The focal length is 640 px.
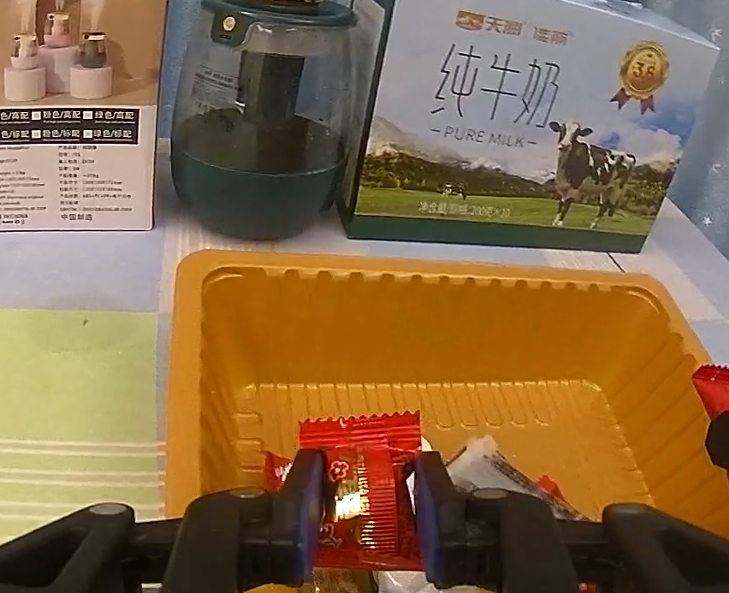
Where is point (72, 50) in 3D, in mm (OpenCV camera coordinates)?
(-179, -151, 343)

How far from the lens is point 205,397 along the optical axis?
0.246m

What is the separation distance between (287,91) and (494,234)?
0.670 ft

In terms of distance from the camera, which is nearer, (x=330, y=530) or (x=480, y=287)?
(x=330, y=530)

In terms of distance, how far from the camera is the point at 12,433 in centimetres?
27.5

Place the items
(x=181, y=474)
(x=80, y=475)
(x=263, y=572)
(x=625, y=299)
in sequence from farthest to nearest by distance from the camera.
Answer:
(x=625, y=299) → (x=80, y=475) → (x=181, y=474) → (x=263, y=572)

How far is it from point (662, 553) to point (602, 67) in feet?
1.400

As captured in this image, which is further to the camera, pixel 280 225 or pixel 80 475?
pixel 280 225

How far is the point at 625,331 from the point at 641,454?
7.3 centimetres

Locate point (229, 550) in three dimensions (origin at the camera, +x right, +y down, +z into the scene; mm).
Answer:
(-18, 34, 81)

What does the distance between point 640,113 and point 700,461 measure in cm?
28.5

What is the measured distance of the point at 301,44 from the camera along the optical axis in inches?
14.44

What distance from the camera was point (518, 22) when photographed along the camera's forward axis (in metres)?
0.396

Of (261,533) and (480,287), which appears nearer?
(261,533)

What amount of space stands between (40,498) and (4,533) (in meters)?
0.025

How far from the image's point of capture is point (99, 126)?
37.8 centimetres

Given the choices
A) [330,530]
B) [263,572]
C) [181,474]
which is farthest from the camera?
[181,474]

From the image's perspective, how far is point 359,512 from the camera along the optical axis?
0.144 m

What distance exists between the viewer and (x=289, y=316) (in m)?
0.311

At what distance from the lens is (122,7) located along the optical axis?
33.7 centimetres

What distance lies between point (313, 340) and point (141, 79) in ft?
0.658

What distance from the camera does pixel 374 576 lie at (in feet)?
0.778

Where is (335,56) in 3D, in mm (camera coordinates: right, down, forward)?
(-18, -150, 383)
